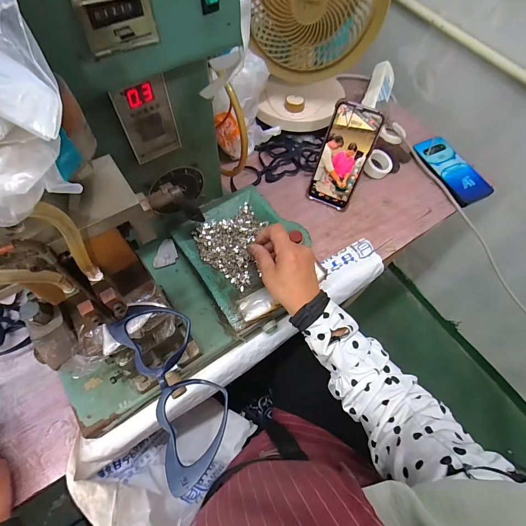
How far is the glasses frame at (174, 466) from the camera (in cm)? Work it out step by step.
Edge pixels: (129, 306), (198, 482)
Physical size ≈ 15.2 cm
Size in pixels = √((198 - 129)² + (482 - 306)²) = 189 px
Focal length ≈ 310 px
Depth = focal length · physical size / size in pixels = 310 · 15.2 / 189 = 24.9 cm
